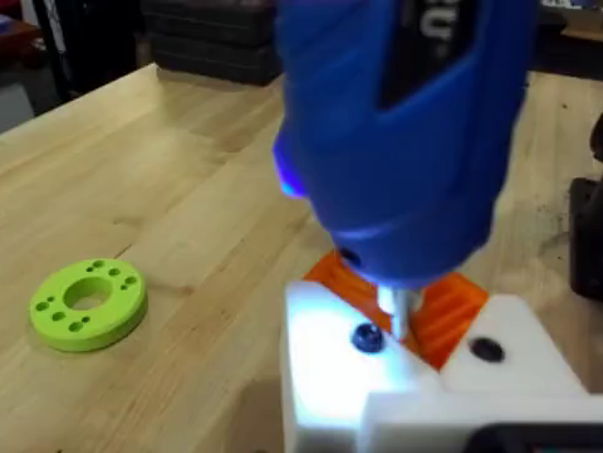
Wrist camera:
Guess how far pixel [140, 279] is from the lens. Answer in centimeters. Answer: 37.2 cm
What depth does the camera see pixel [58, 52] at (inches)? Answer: 93.8 in
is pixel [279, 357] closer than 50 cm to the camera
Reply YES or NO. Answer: YES
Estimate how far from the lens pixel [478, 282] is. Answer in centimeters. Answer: 42.3 cm
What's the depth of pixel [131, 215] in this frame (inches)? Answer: 18.6 in
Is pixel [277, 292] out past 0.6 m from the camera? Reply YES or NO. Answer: NO
